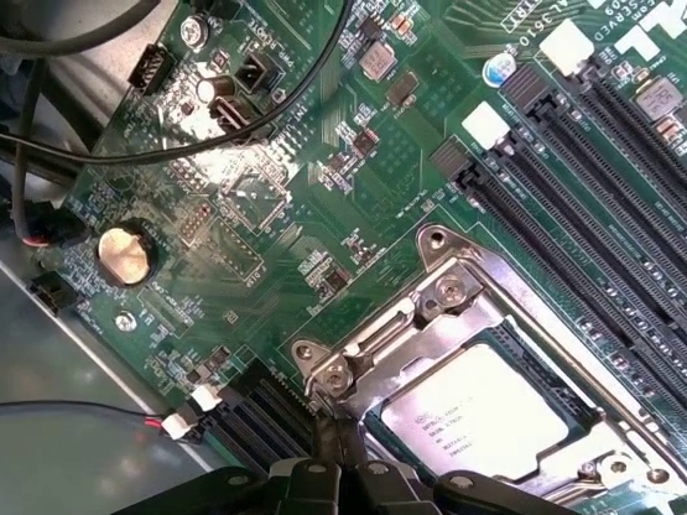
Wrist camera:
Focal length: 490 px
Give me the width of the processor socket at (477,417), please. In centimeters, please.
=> 4.4 cm.
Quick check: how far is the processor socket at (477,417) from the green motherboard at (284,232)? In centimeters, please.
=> 8.1 cm.
